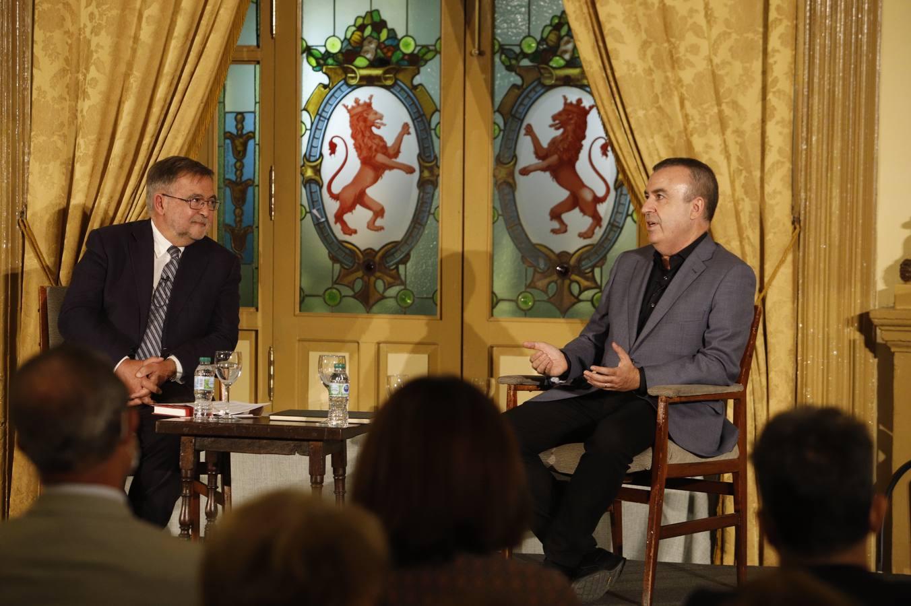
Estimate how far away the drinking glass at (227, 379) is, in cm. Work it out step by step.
Edge pixels: (227, 351), (232, 419)
True size ≈ 21.0 cm
Size in the image = √((232 - 227)² + (419 - 351)²) = 68 px
Focal length ≈ 2080 px
Distance from the camera = focal length · true size / size in the image = 2080 · 21.0 / 68 = 642.4 cm
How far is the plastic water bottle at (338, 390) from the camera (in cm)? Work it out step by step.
Edge pixels: (339, 361), (338, 427)
True size ≈ 19.6 cm
Size in the image = √((339 - 338)² + (427 - 361)²) = 66 px
Distance from the camera = focal length · true size / size in the image = 2080 · 19.6 / 66 = 617.7 cm
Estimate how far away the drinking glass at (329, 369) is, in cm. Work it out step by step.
Edge pixels: (327, 353), (327, 387)
True size ≈ 10.3 cm
Size in the image = 387 - 353 = 34 px
Distance from the camera = focal length · true size / size in the image = 2080 · 10.3 / 34 = 630.1 cm
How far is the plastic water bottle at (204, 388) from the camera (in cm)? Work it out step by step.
Edge pixels: (204, 357), (204, 420)
True size ≈ 19.3 cm
Size in the image = 420 - 357 = 63 px
Distance from the camera = focal length · true size / size in the image = 2080 · 19.3 / 63 = 637.2 cm
